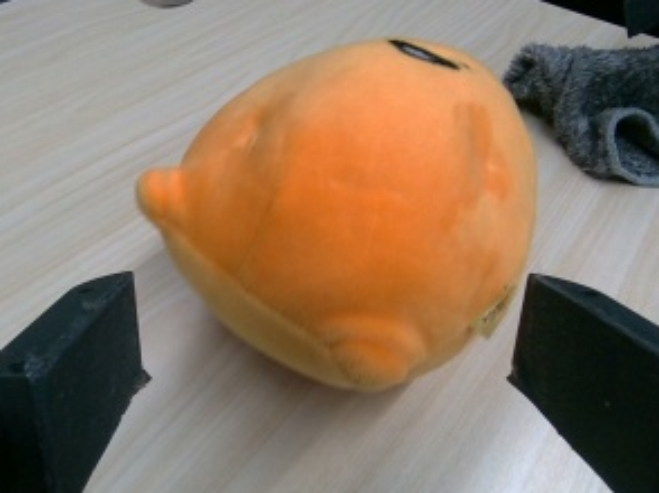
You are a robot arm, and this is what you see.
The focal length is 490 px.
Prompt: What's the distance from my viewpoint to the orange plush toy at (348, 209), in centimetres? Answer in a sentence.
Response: From the viewpoint of this photo, the orange plush toy at (348, 209) is 13.3 centimetres away.

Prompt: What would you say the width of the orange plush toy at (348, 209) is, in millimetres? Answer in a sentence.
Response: The real-world width of the orange plush toy at (348, 209) is close to 123 millimetres.

